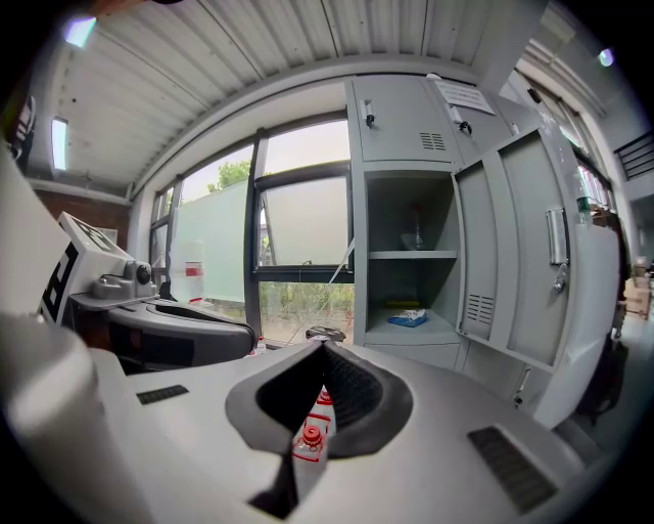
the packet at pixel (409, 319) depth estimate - 382 mm
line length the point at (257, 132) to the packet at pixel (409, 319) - 2039 mm
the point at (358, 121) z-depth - 366 mm
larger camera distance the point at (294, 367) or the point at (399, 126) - The point at (399, 126)
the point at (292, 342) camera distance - 1306 mm
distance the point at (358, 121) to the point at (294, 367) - 579 mm
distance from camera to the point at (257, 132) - 1275 mm
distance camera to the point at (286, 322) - 1324 mm
